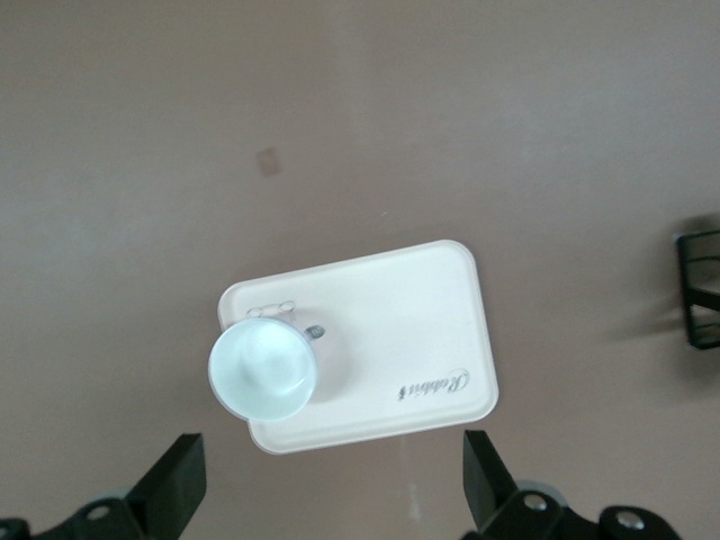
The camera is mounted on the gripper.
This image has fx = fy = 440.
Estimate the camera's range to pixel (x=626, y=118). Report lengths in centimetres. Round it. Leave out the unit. 47
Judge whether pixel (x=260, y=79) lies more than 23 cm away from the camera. Yep
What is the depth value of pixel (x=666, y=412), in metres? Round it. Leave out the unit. 0.51
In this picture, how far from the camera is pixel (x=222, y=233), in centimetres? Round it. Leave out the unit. 52
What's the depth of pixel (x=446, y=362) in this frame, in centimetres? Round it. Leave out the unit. 52
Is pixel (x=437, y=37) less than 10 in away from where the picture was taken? Nope
